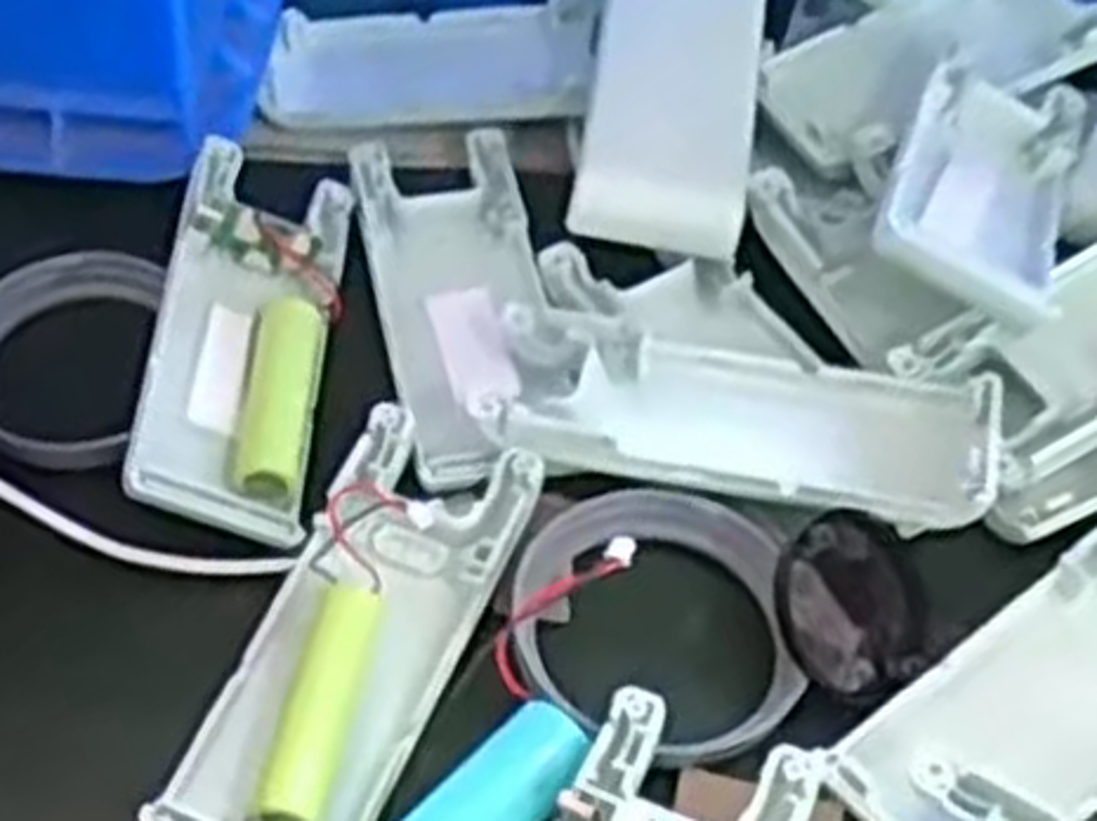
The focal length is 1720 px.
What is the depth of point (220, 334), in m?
0.378
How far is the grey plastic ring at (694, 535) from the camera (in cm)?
34.2
